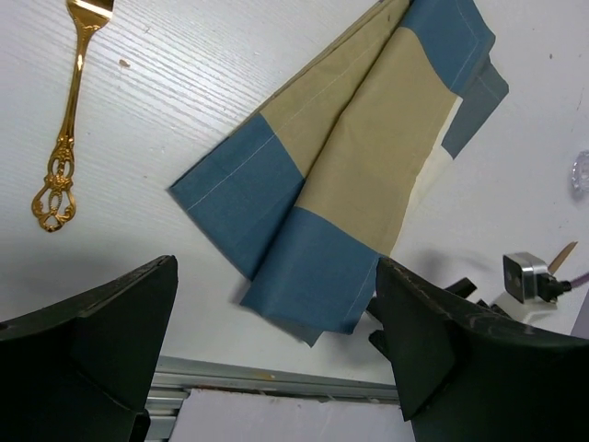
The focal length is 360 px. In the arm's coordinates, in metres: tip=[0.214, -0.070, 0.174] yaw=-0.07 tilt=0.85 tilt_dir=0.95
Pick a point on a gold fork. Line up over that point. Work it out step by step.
Gold fork: pixel (50, 218)
Going straight down, the gripper lands at: (178, 211)
Error right in the picture ≈ -0.087 m
Error up in the picture ≈ 0.002 m
Picture right, in the arm's axes = (cos(yaw), sin(yaw)) = (cos(-0.07), sin(-0.07)) = (0.998, -0.070)
Picture up, in the arm's axes = (-sin(yaw), cos(yaw)) = (0.070, 0.998)
Move = error right · picture right + error up · picture up = -0.087 · (0.998, -0.070) + 0.002 · (0.070, 0.998) = (-0.087, 0.008) m
Goal = tip + move = (0.214, -0.070) + (-0.087, 0.008) = (0.127, -0.062) m
Length of the move = √((-0.087)² + 0.008²) = 0.087 m
Lined up already (within 0.02 m)? 0.087 ≥ 0.02, so no
